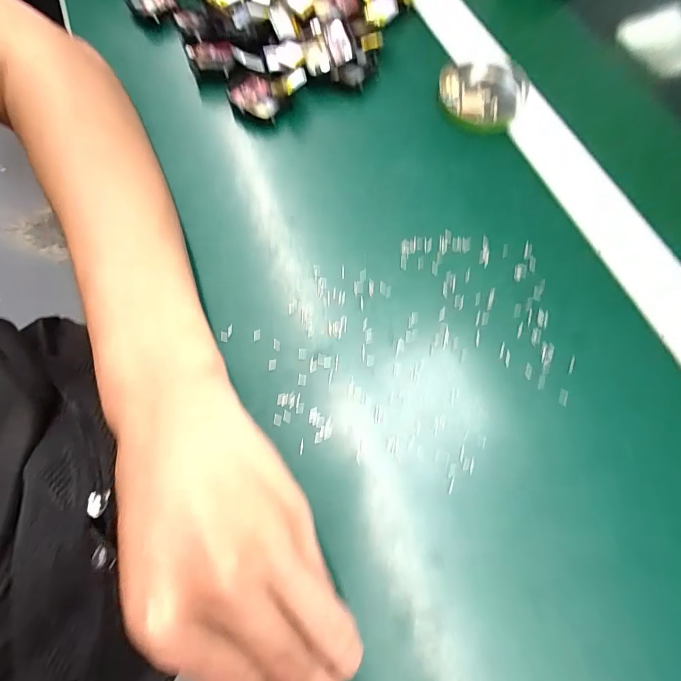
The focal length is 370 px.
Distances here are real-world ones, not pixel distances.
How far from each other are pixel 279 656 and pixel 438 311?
0.18 metres

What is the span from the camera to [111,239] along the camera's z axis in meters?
0.19

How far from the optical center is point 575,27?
3.694 feet

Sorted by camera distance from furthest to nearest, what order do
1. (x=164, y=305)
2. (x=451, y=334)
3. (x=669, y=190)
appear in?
(x=669, y=190) → (x=451, y=334) → (x=164, y=305)

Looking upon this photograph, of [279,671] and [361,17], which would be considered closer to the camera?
[279,671]

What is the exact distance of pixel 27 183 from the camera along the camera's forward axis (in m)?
1.13

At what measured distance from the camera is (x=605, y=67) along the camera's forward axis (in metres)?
1.32

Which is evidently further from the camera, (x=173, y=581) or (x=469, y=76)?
(x=469, y=76)

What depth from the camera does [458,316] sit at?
232mm

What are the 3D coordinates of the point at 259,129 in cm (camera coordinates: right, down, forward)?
(-6.3, -16.5, 29.3)

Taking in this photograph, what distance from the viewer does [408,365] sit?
22.0 centimetres

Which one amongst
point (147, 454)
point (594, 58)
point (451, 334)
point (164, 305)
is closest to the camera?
point (147, 454)

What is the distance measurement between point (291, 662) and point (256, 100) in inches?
13.57

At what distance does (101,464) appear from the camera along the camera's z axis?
24.7 cm

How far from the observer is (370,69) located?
11.87 inches

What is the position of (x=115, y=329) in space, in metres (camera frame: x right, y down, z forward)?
(-0.105, -0.005, 0.174)

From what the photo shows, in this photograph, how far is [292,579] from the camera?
0.14m

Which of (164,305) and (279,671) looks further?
(164,305)

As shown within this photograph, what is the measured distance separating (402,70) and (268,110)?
0.374 ft

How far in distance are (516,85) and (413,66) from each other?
0.274 feet

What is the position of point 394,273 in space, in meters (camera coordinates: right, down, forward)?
(0.035, -0.044, 0.245)

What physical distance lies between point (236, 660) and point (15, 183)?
1499mm

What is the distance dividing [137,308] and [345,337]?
4.43 inches
